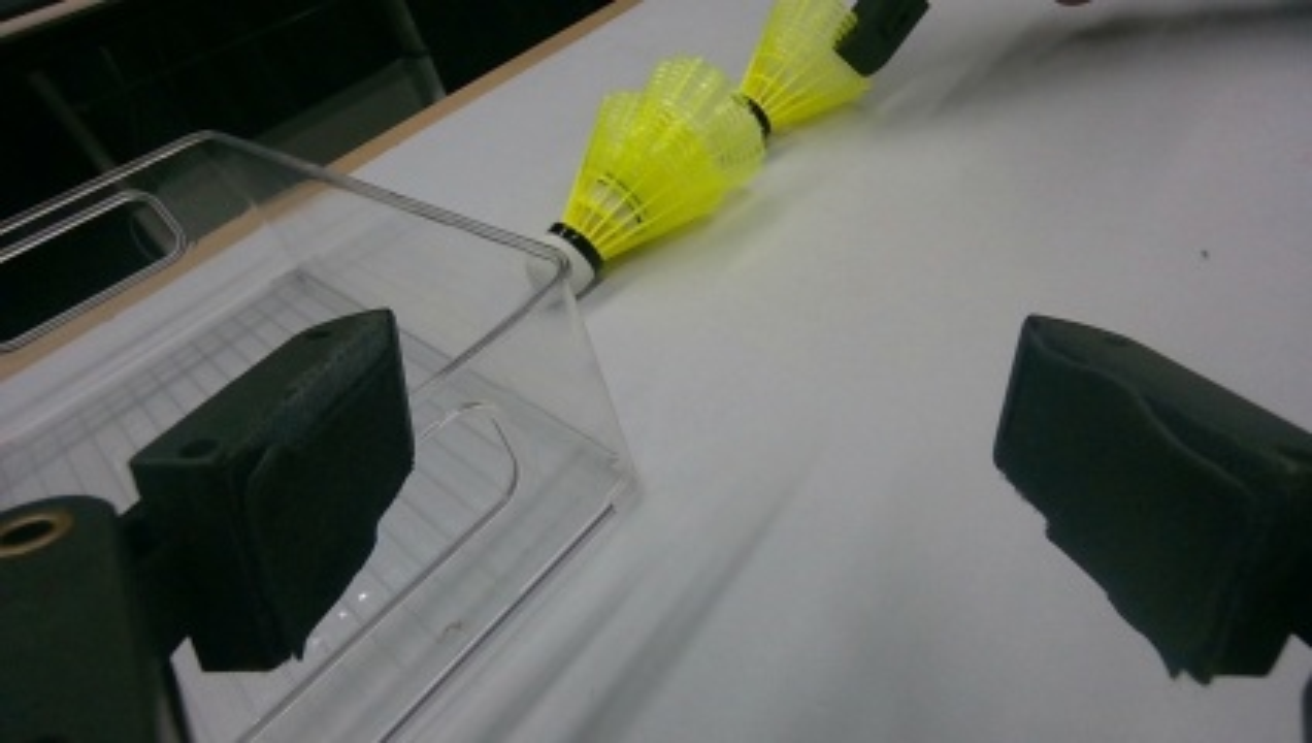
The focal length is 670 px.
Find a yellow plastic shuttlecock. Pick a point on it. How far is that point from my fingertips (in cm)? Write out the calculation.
Where the fingertips would meet: at (715, 383), depth ~ 11.2 cm
Yellow plastic shuttlecock: at (676, 147), depth ~ 27.0 cm
Ahead = object depth - fingertip depth = 27.0 - 11.2 = 15.8 cm
Right of the fingertips ~ -0.2 cm
Down from the fingertips ~ -9.2 cm
Total distance = sqrt(ahead**2 + right**2 + down**2) = sqrt(15.8**2 + (-0.2)**2 + (-9.2)**2) = 18.3 cm
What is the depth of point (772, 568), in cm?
17.0
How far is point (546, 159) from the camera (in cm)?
39.3
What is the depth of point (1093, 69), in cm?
33.5
